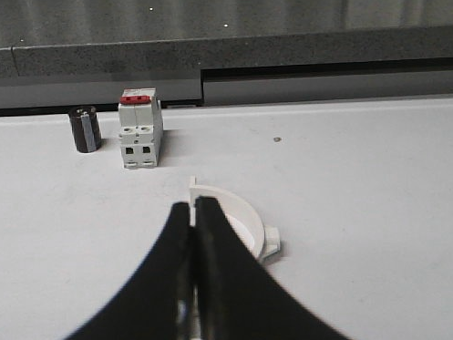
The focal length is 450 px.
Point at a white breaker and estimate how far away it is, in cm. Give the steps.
Location: (139, 107)
Opposite edges: (139, 88), (142, 167)
Span in the image = sqrt((142 - 139)^2 + (167 - 88)^2) = 79 px
Actual span: about 8.2 cm
Distance from the camera = focal length * actual span / span in the image = 450 * 8.2 / 79 = 46.7 cm
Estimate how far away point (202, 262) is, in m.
0.090
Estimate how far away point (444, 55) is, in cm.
52.0
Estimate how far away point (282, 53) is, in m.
0.530
